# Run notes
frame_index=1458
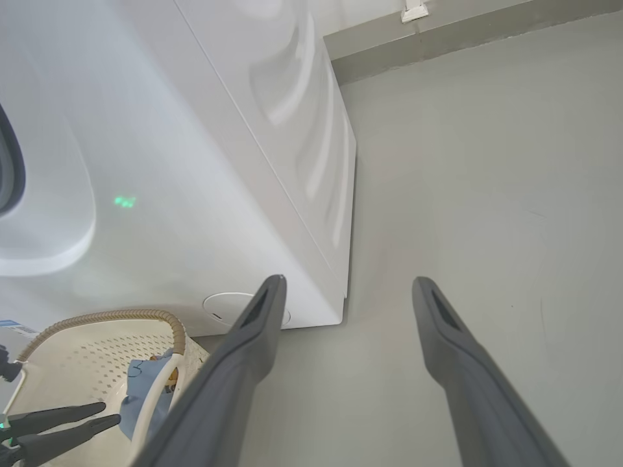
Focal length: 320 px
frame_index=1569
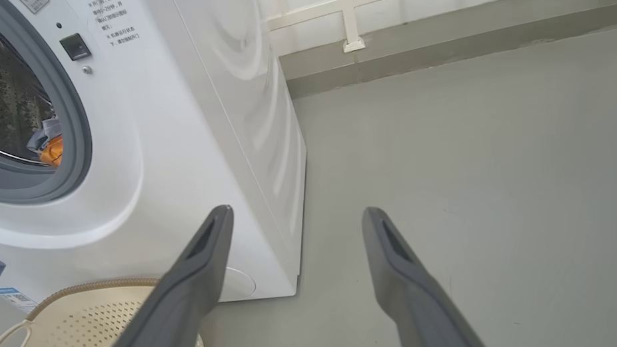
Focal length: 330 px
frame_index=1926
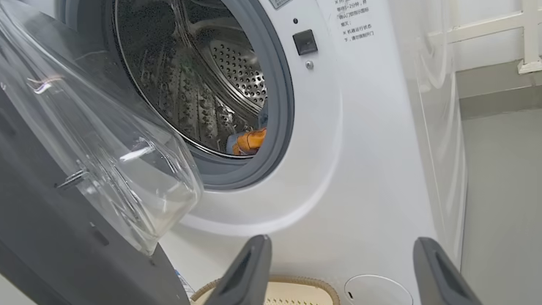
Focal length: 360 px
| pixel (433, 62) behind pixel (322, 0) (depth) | 12.7 centimeters |
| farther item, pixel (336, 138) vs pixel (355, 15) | pixel (336, 138) |
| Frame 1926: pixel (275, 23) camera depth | 37.0 centimeters |
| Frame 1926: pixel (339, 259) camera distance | 48.1 centimeters |
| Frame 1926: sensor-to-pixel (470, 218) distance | 63.9 centimeters |
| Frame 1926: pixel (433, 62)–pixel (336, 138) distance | 17.8 centimeters |
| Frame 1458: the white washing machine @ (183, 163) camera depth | 21.6 centimeters |
